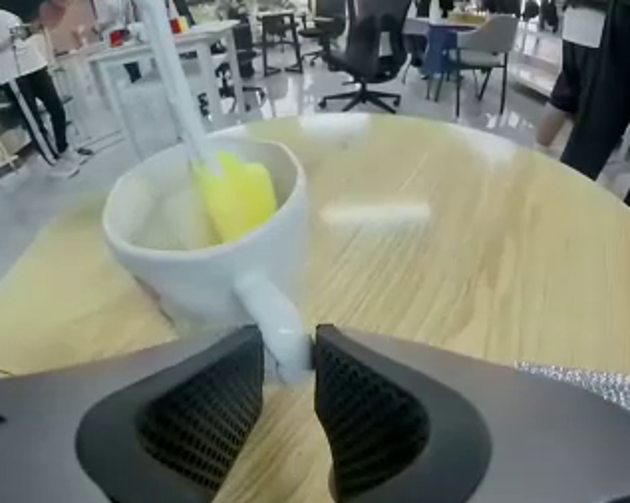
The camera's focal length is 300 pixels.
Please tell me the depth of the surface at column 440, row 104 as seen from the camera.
The surface at column 440, row 104 sits about 2.167 m away.

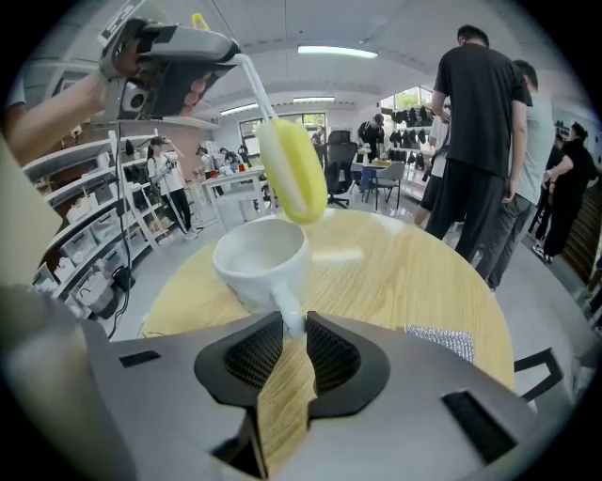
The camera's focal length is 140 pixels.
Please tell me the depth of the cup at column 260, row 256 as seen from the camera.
The cup at column 260, row 256 sits about 0.157 m away.

